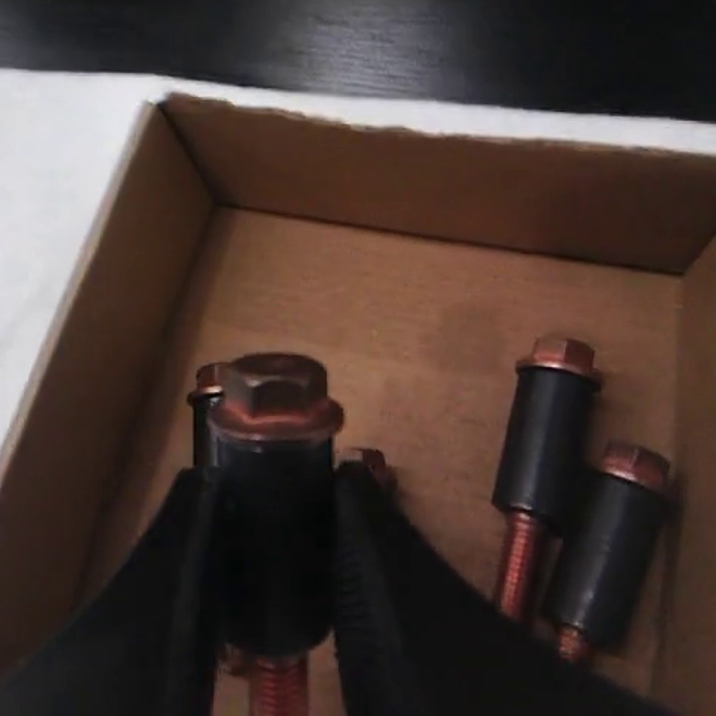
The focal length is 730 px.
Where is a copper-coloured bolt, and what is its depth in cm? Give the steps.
Position in the image: (275, 402)
Edges: (224, 397), (328, 397)
Size in the image = 328 − 224 = 104 px
Real size ≈ 1.5 cm
Depth = focal length × real size ÷ size in the image = 730 × 1.5 ÷ 104 = 10.5 cm
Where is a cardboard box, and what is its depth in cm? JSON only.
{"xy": [402, 257], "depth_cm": 22.8}
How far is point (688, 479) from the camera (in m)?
0.18
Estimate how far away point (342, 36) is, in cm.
27.5
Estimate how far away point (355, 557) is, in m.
0.10
